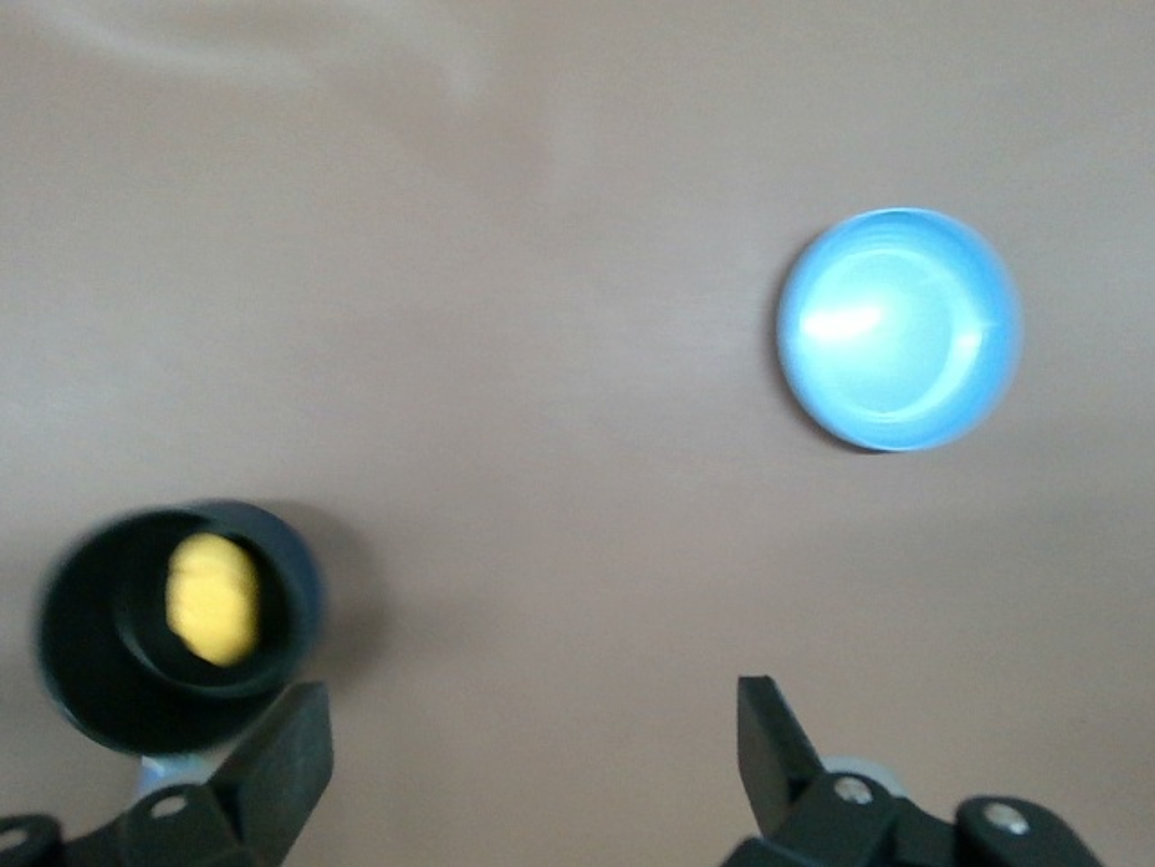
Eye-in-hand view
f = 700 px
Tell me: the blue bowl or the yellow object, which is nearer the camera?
The yellow object.
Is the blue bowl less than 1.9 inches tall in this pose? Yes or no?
Yes.
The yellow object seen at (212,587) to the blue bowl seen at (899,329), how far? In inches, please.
22.7 inches.
